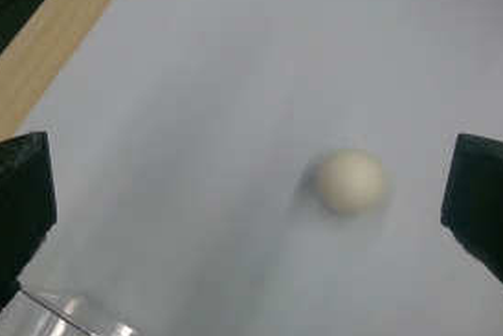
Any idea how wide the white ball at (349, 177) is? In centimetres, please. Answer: Somewhere near 3.9 centimetres.
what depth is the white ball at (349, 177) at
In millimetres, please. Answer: Approximately 232 millimetres.
